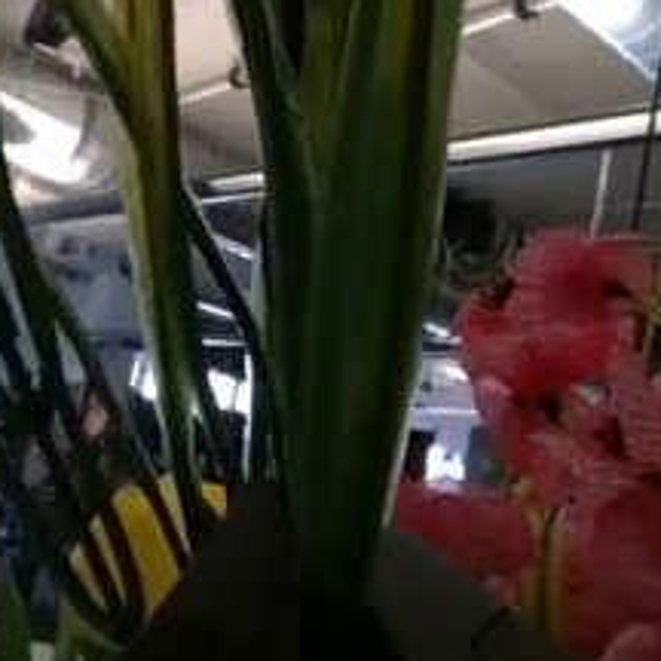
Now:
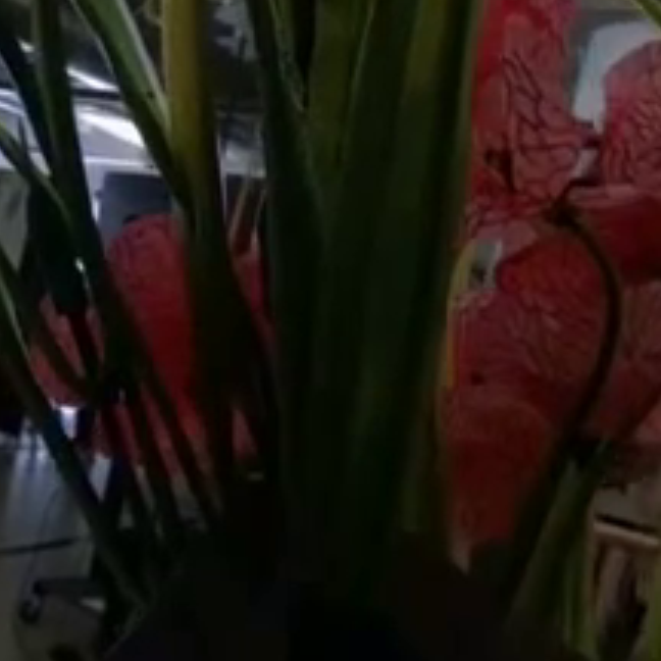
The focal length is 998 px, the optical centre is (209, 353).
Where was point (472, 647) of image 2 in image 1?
on the gripper
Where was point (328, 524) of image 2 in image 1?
on the gripper
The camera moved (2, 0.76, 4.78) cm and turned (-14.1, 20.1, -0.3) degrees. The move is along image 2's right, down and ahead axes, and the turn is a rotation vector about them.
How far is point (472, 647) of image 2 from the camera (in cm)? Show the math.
Same point in image 1: it moves with the camera, so can't triangulate
Depth by eye ~ 6.8 cm
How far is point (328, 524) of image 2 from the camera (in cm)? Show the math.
Same point in image 1: it moves with the camera, so can't triangulate
Depth by eye ~ 9.3 cm
